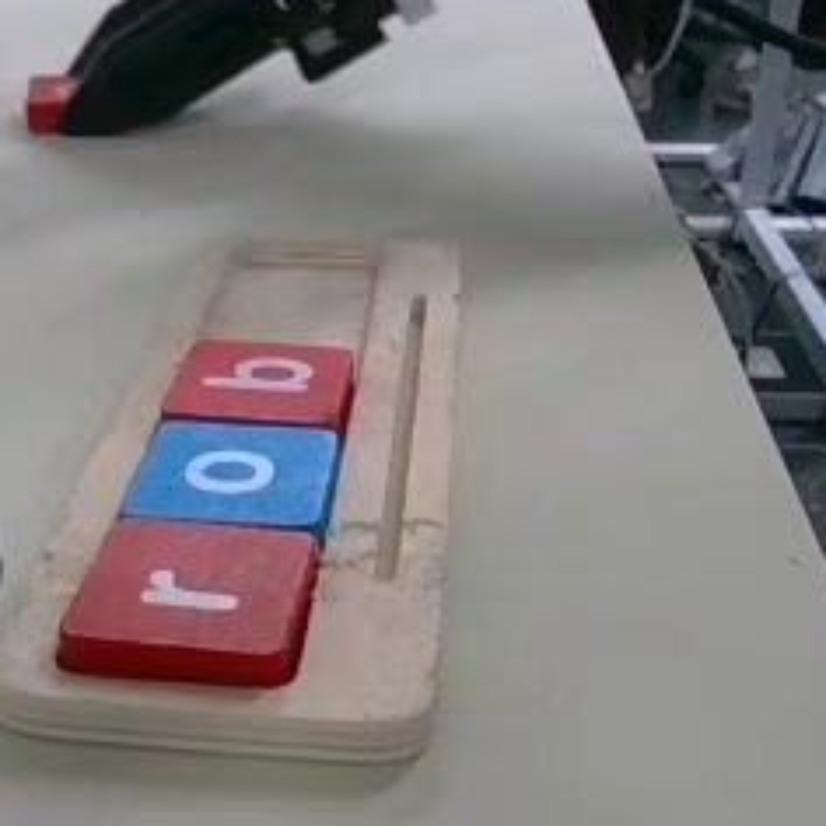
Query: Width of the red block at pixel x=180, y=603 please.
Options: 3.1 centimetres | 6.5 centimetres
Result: 3.1 centimetres
